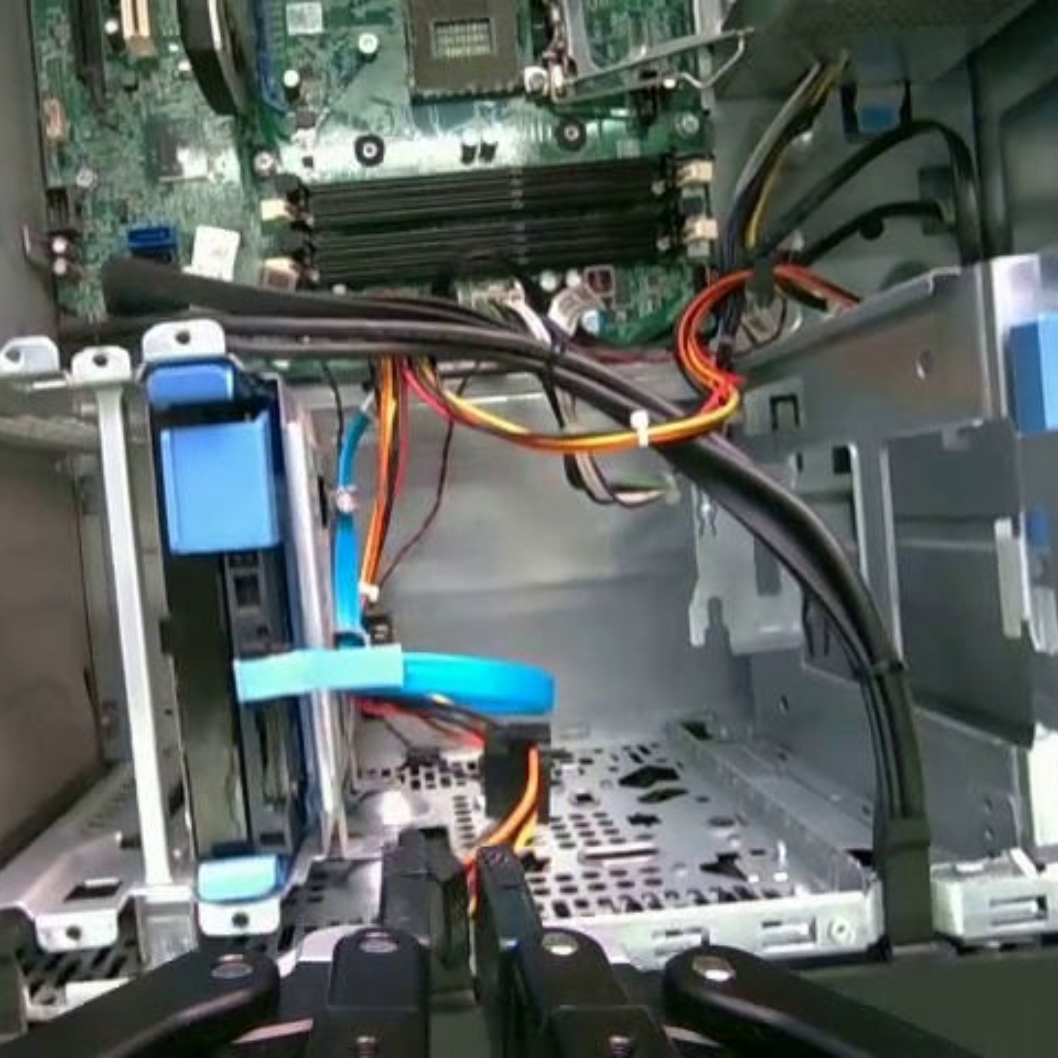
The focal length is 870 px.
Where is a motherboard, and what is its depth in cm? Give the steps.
Location: (316, 144)
Edge pixels: (47, 171), (708, 171)
Span in the image = 708 - 47 = 661 px
Actual span: about 24.0 cm
Distance from the camera = focal length * actual span / span in the image = 870 * 24.0 / 661 = 31.6 cm
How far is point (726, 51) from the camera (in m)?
0.30
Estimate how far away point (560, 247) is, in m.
0.32
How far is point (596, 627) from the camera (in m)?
0.34
